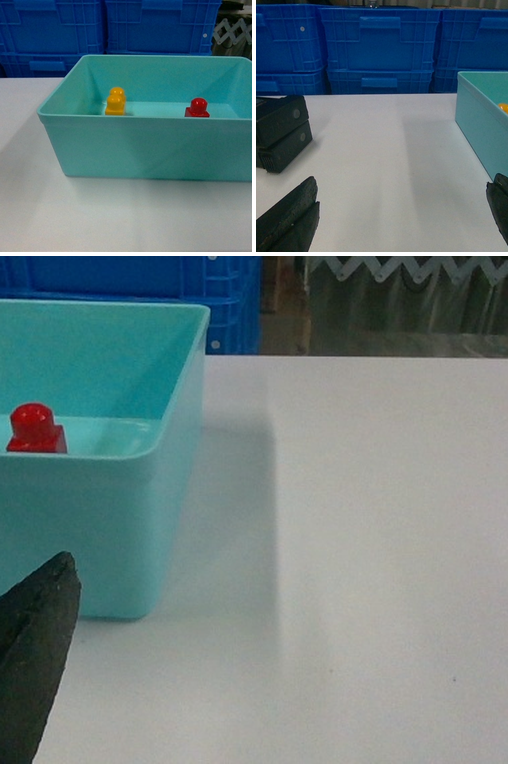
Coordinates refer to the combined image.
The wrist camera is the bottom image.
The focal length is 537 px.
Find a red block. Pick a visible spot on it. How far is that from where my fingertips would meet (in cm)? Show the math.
Where the fingertips would meet: at (299, 577), depth ~ 10.1 cm
Red block: at (35, 428), depth ~ 33.9 cm
Ahead = object depth - fingertip depth = 33.9 - 10.1 = 23.8 cm
Right of the fingertips ~ -14.6 cm
Down from the fingertips ~ -4.1 cm
Total distance = sqrt(ahead**2 + right**2 + down**2) = sqrt(23.8**2 + (-14.6)**2 + (-4.1)**2) = 28.2 cm
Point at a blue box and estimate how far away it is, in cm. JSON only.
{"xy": [14, 523], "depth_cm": 23.2}
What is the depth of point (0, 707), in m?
0.074
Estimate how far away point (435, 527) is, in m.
0.351
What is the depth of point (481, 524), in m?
0.356
